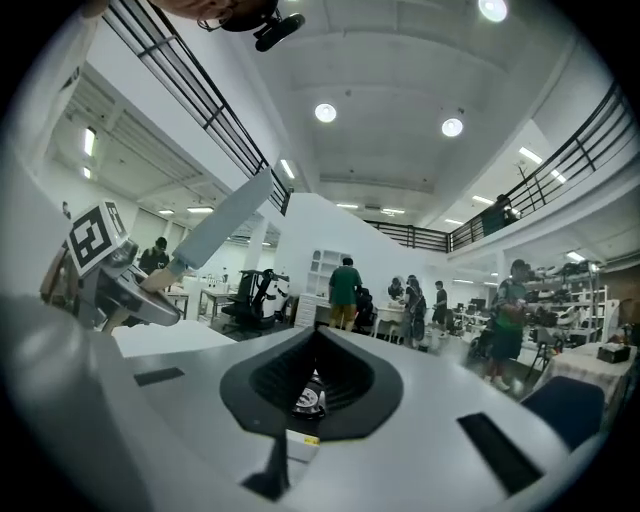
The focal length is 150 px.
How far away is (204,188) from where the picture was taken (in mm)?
2745

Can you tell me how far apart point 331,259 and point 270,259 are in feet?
11.062

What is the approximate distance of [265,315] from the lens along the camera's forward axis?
8.563ft

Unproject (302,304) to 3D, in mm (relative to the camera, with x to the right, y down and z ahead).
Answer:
(-368, 1061, 3098)

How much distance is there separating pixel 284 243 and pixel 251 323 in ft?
7.503

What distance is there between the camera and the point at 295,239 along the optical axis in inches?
157.69

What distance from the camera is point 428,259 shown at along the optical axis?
4.423 m

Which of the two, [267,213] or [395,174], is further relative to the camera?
[395,174]

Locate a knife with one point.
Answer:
(225, 225)

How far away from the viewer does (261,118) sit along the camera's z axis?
9.510ft

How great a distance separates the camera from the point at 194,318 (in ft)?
7.730

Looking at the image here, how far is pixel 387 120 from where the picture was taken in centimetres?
331.1

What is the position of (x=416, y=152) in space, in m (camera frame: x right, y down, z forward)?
(3.248, -3.432, 4.004)

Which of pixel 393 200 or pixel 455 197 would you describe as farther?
pixel 393 200

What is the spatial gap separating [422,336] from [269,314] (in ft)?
10.255

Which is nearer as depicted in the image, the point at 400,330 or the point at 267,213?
the point at 400,330

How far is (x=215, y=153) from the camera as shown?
6.085 feet

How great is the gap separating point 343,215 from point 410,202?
4.757 metres
